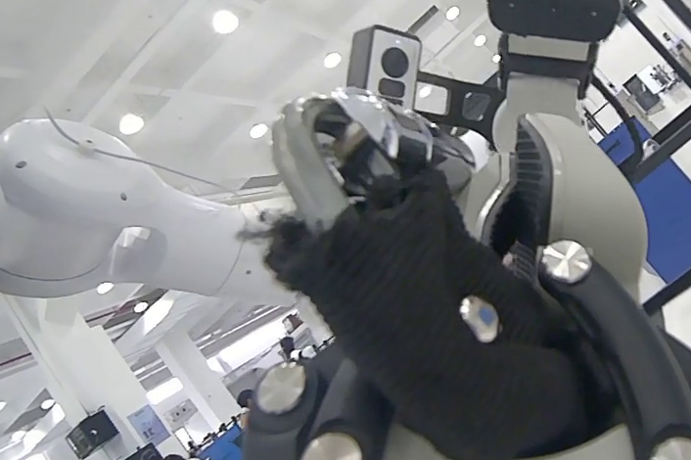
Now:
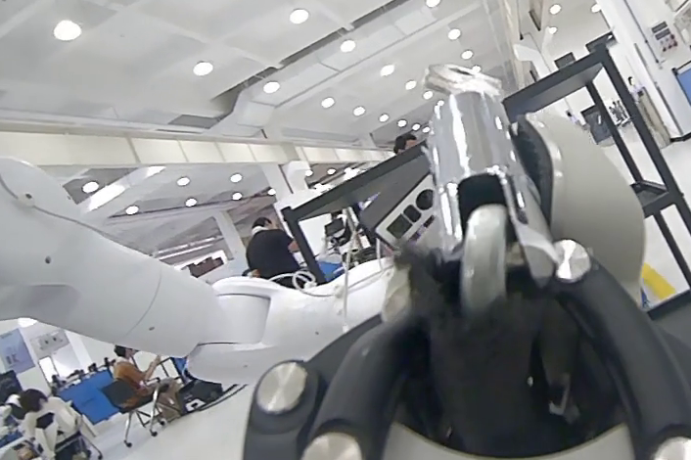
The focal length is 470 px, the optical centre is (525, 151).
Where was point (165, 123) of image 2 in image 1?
[238, 189]
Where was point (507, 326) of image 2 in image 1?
moved
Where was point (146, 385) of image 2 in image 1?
hidden
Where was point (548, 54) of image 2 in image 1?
hidden
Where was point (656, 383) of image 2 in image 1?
on the gripper
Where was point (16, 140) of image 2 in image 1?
hidden
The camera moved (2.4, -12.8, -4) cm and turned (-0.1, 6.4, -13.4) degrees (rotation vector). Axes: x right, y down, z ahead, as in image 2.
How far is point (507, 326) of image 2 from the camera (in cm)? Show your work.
Match in image 1: it moved, so can't triangulate
Estimated depth ≈ 8.3 cm
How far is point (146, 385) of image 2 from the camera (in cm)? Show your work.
Match in image 1: hidden, so can't triangulate
Estimated depth ≈ 395.8 cm
